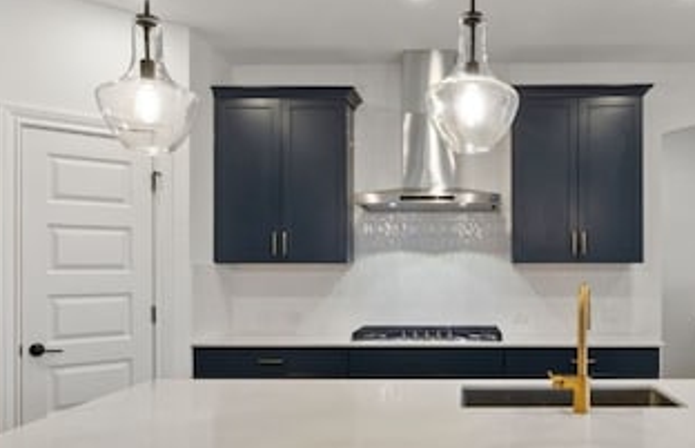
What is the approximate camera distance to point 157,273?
13.7 feet

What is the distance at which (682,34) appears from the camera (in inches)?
162

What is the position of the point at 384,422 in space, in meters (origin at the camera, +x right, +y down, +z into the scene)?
(0.11, 0.56, 2.08)

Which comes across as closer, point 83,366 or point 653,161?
point 83,366

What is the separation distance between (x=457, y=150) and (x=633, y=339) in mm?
2596

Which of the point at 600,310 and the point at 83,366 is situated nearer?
the point at 83,366

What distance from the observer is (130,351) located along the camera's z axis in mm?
4071

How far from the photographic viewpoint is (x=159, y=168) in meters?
4.19

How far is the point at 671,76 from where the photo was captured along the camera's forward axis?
15.3 ft

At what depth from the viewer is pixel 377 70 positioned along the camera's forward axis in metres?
4.92

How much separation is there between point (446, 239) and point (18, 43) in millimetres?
2567

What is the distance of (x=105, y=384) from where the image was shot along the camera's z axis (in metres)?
3.98

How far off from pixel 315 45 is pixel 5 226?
194cm

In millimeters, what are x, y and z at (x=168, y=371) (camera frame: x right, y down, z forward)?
(-952, 805, 4197)

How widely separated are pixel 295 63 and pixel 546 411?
3333 mm

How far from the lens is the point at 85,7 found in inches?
160

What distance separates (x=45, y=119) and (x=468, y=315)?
262cm

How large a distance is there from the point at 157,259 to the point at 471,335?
6.01ft

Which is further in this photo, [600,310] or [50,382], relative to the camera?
[600,310]

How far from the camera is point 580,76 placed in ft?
15.5

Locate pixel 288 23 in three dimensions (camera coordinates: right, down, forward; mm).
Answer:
(-299, -1079, 4233)
